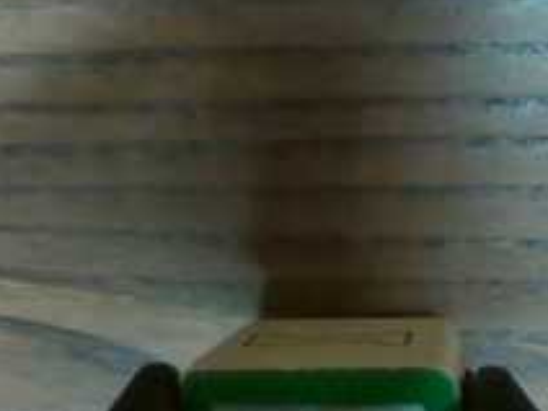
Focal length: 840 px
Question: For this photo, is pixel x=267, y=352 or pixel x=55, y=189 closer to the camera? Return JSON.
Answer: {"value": "pixel x=267, y=352"}

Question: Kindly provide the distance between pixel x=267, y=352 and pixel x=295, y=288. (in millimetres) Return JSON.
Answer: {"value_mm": 26}

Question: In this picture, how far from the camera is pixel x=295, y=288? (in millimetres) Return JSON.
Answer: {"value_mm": 125}

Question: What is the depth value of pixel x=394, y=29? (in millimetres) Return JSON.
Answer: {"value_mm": 116}

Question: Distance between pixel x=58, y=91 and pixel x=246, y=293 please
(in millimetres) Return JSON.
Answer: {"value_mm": 40}

